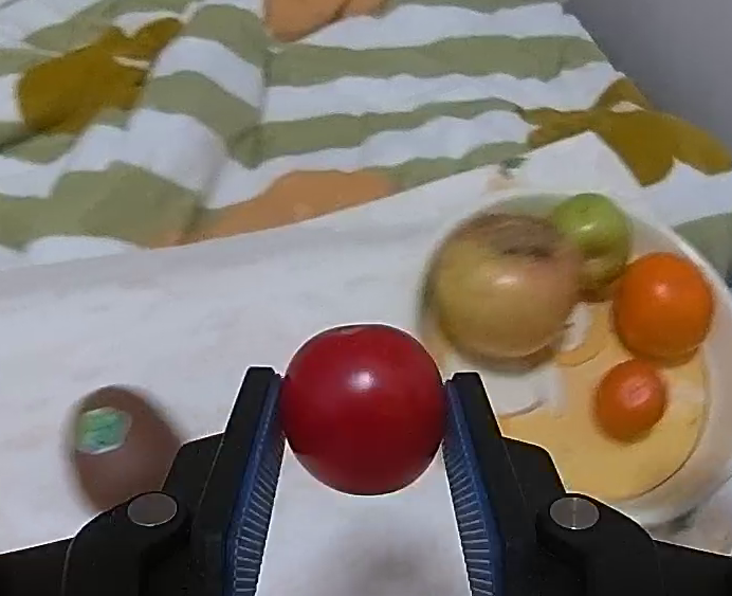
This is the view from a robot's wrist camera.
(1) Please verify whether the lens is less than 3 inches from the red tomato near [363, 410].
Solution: no
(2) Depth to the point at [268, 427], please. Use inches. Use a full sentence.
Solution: The distance from the camera to the point at [268, 427] is 4.1 inches.
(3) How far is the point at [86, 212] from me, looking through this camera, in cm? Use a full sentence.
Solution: Relative to the camera, the point at [86, 212] sits at a depth of 49.9 centimetres.
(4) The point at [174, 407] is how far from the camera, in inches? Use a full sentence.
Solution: The camera sees the point at [174, 407] at a depth of 11.8 inches.
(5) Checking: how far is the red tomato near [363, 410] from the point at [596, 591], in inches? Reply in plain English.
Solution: Straight-line distance, the red tomato near [363, 410] to the point at [596, 591]: 2.0 inches.
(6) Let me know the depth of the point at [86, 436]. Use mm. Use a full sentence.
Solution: Relative to the camera, the point at [86, 436] sits at a depth of 246 millimetres.
